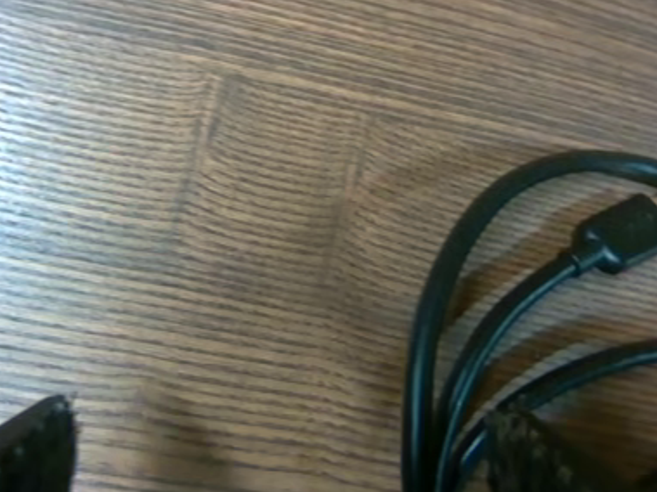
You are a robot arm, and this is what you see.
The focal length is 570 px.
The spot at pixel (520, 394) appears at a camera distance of fourteen centimetres.
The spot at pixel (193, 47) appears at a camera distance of thirteen centimetres.
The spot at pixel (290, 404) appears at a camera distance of thirteen centimetres.
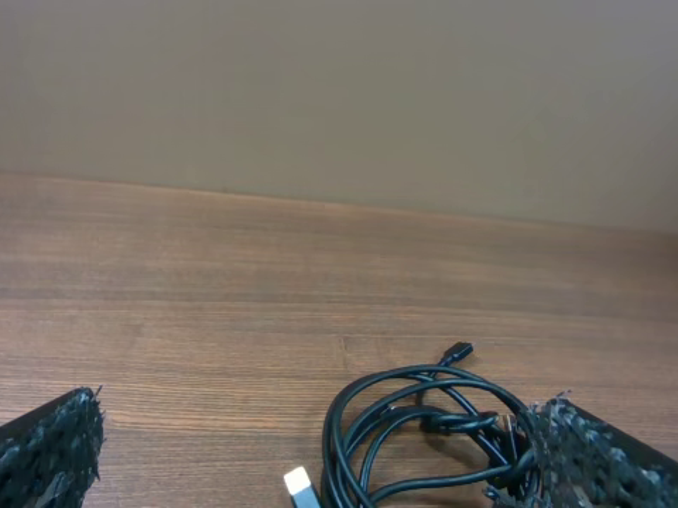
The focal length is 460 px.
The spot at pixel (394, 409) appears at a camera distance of thirty-one centimetres.
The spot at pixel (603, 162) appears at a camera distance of sixty-five centimetres.
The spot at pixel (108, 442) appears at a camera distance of twenty-seven centimetres.
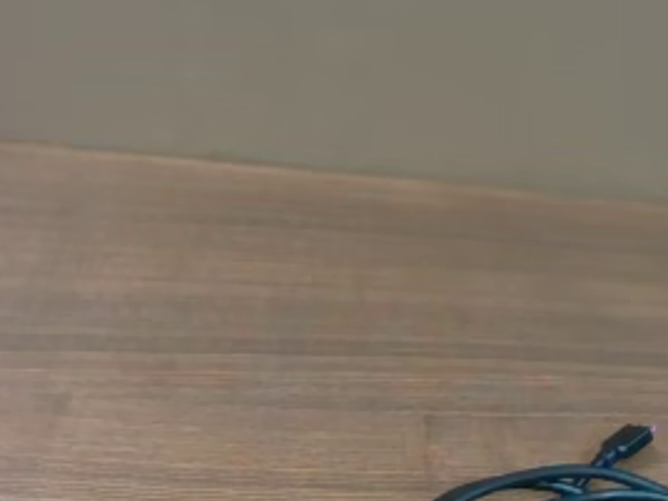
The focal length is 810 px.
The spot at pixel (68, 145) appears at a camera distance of sixty-one centimetres.
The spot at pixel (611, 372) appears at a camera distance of forty-three centimetres.
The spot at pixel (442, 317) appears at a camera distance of forty-six centimetres.
